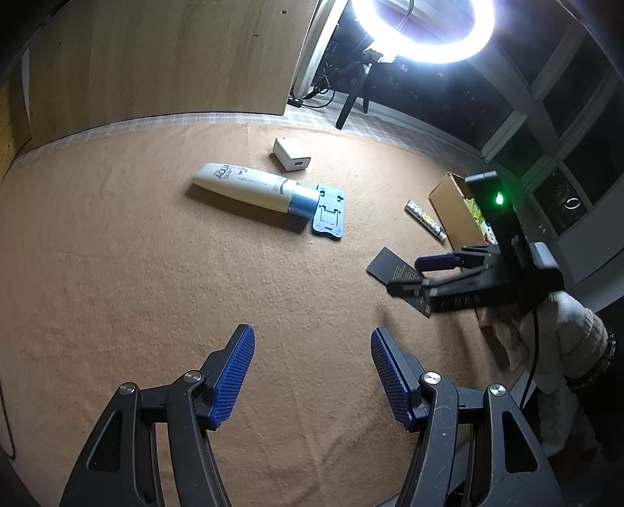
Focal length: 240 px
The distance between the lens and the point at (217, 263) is 21.6 centimeters.
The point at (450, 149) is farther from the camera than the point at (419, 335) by 41.7 centimeters.
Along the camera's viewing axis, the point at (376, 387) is 20.2 centimeters out.
